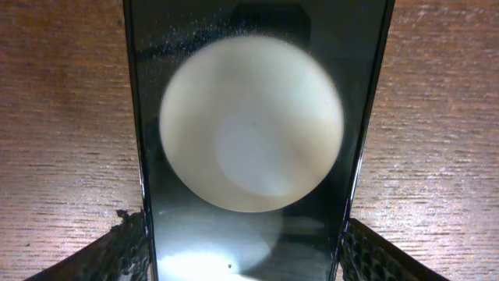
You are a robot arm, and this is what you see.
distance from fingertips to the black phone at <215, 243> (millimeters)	14
